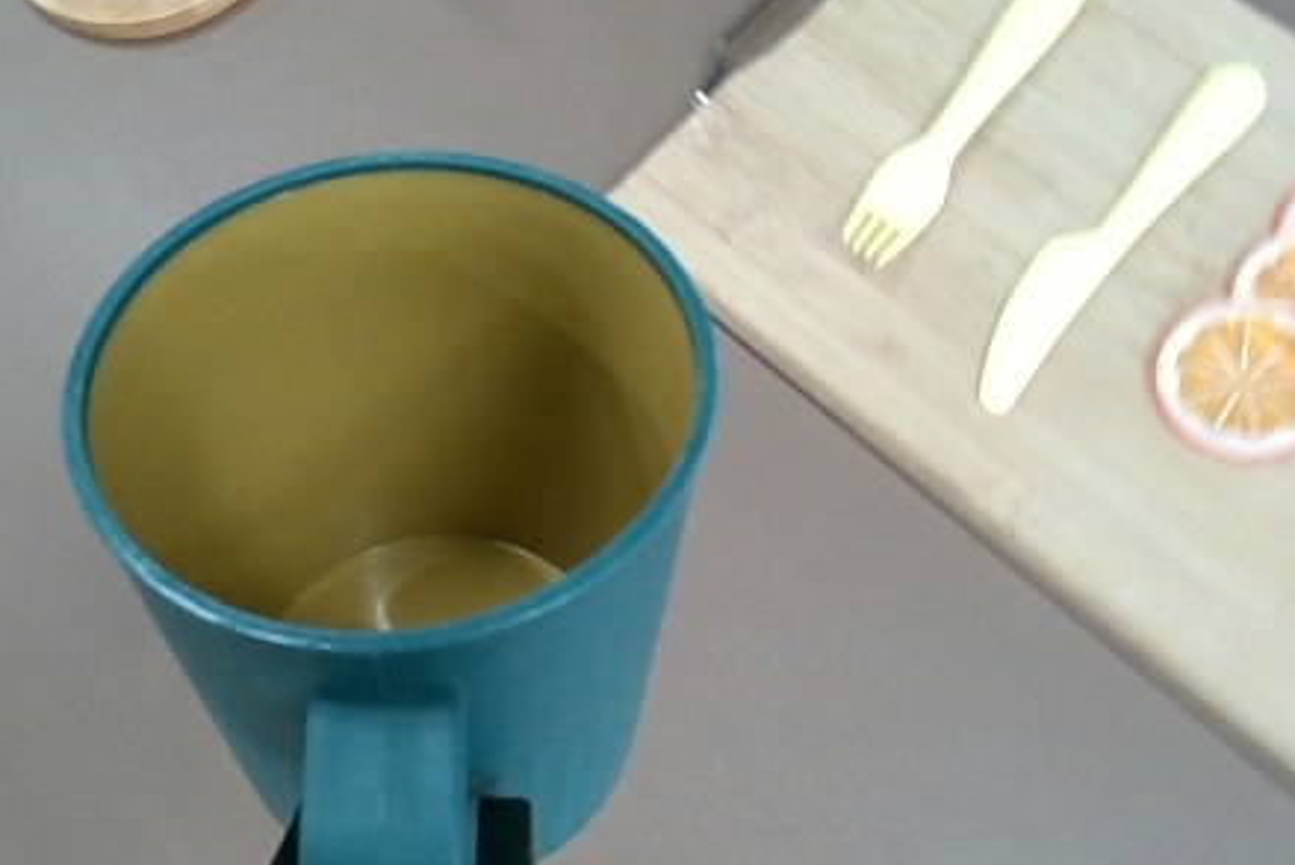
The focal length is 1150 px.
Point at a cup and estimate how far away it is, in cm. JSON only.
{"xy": [390, 411], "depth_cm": 20.4}
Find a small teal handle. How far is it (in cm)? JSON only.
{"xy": [390, 819], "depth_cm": 12.4}
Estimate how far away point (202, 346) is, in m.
0.177
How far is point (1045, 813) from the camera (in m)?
0.386
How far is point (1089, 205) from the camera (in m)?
0.431
